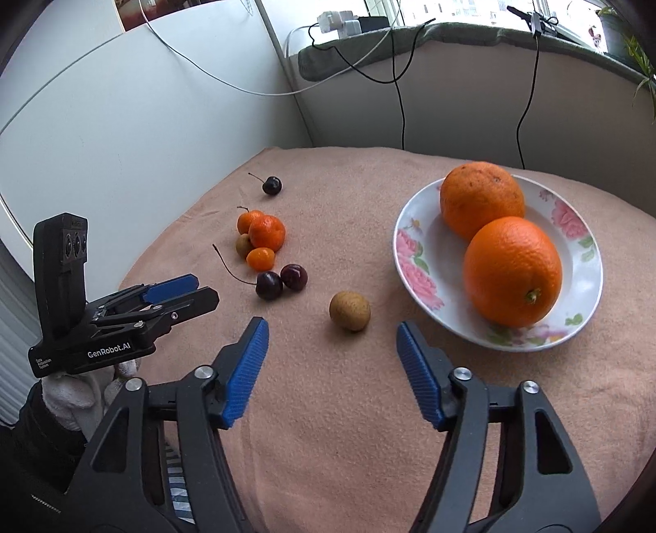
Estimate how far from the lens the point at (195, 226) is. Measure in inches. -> Looks like 14.5 inches.
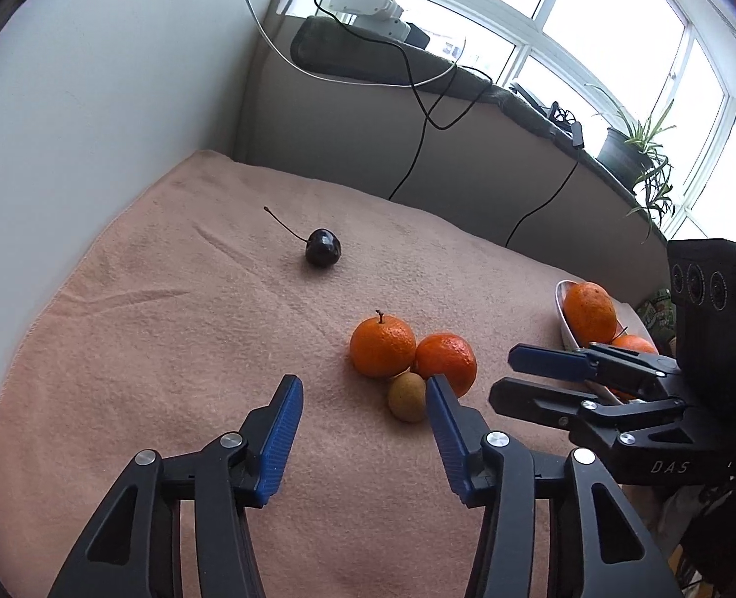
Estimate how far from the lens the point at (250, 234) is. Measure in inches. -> Looks like 8.5 inches.
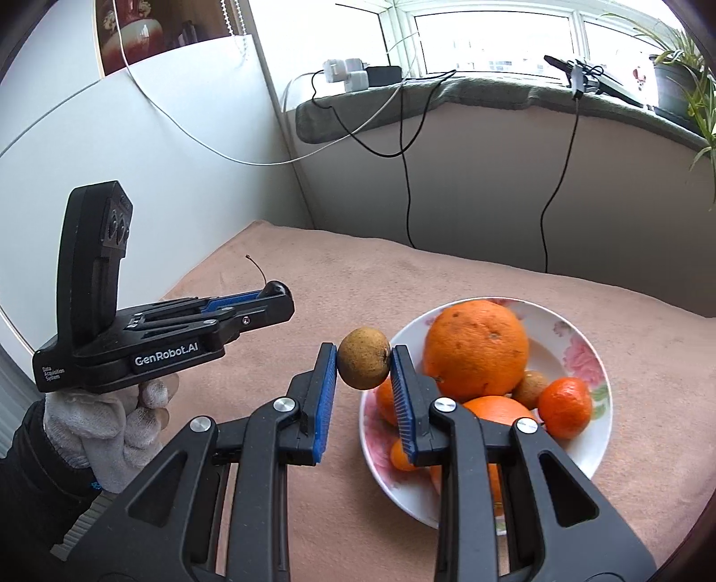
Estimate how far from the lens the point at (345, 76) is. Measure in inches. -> Looks like 15.3 inches.
